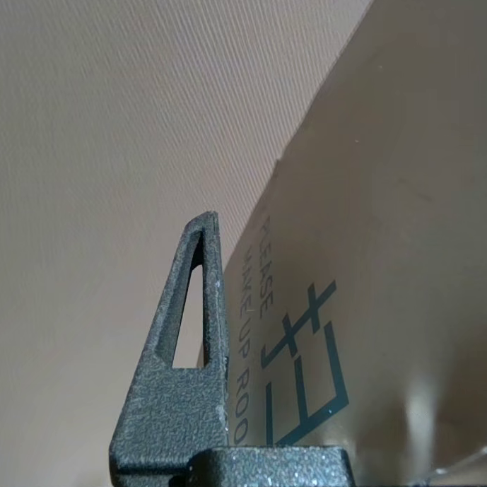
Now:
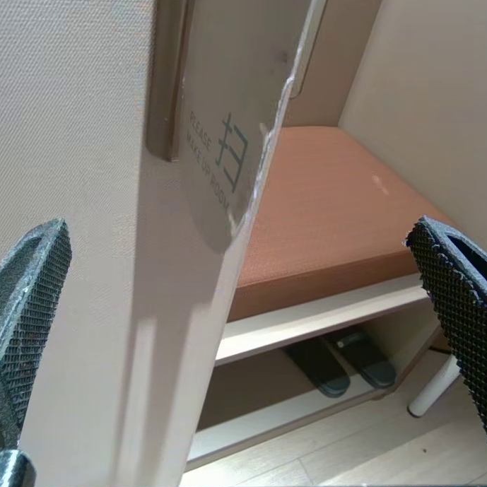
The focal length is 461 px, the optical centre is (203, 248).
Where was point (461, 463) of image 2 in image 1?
out of view
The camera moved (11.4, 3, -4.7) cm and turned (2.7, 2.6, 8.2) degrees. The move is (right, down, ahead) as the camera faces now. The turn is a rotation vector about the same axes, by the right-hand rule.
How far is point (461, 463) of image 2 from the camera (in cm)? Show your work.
Same point in image 1: out of view, so can't triangulate
Depth ≈ 109.0 cm
